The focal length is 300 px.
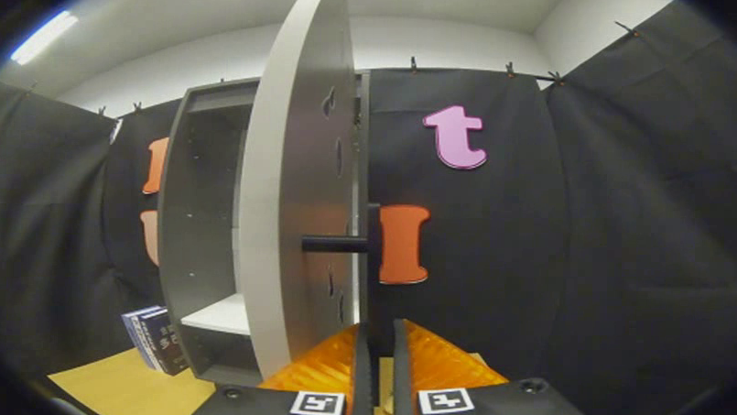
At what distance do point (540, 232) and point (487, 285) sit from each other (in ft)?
0.931

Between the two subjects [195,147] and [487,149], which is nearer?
[195,147]

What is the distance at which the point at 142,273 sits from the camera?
40.21 inches

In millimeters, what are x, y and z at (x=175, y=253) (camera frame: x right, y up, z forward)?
(-392, -100, 510)

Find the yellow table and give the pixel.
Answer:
(125,394)

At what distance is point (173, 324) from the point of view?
1.562 feet

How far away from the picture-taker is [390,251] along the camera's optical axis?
38.32 inches

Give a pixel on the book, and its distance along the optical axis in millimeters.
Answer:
(157, 339), 573 millimeters

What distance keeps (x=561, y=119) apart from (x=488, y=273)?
2.368ft

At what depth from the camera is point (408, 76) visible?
1055 mm

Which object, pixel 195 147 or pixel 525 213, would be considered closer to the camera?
pixel 195 147

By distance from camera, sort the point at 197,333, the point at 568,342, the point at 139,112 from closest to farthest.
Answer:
the point at 197,333
the point at 568,342
the point at 139,112

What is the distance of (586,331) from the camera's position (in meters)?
0.729

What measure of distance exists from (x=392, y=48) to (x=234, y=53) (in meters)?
1.196

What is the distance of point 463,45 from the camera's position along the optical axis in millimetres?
1965

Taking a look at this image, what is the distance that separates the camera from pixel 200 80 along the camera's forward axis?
179.8 cm

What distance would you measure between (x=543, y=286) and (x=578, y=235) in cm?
23.9

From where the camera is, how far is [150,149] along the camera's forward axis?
1097 mm

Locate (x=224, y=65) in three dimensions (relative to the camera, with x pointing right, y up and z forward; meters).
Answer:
(-1.081, 1.234, 1.825)
